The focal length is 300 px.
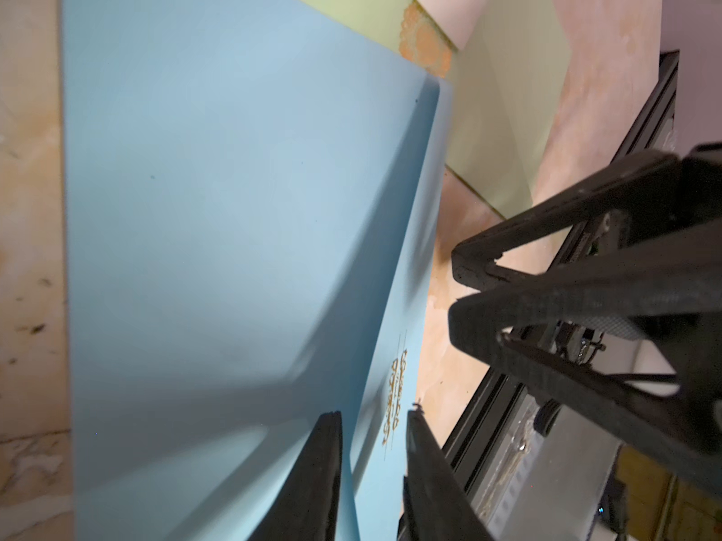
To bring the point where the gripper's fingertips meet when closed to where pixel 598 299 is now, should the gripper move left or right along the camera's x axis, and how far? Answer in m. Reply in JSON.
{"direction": "right", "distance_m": 0.056}

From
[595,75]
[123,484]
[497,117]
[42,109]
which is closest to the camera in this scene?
[42,109]

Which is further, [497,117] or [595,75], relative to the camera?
[595,75]

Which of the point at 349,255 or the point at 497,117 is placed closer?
the point at 349,255

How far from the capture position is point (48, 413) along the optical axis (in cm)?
6.6

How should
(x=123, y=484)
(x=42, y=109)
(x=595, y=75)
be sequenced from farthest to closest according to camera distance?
(x=595, y=75) → (x=123, y=484) → (x=42, y=109)

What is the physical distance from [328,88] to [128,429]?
0.326ft

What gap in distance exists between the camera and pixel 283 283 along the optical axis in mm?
93

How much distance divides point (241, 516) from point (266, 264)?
0.077 meters

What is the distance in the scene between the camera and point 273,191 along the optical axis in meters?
0.085

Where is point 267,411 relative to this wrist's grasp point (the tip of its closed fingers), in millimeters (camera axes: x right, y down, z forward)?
(-32, -5, 1)

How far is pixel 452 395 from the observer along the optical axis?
6.61 inches

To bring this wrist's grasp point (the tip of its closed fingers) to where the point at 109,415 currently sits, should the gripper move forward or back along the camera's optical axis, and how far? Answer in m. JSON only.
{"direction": "back", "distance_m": 0.024}

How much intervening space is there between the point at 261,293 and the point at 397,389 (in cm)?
7.5

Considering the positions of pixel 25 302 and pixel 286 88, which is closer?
pixel 25 302

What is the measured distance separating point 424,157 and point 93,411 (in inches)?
4.80

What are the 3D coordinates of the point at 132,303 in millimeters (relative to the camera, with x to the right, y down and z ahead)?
(-52, 7, 71)

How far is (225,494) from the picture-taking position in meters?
0.095

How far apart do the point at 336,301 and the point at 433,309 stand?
57 millimetres

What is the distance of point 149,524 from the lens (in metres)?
0.083

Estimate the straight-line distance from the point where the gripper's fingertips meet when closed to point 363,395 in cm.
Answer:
2.2

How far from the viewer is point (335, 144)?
0.308 ft

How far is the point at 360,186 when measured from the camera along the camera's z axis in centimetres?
10.3

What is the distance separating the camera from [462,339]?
9.8 centimetres

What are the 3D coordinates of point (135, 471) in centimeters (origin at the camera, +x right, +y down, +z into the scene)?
(-5.6, 4.7, 7.8)

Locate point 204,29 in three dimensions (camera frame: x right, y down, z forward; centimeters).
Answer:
(-3.6, -5.2, 6.8)
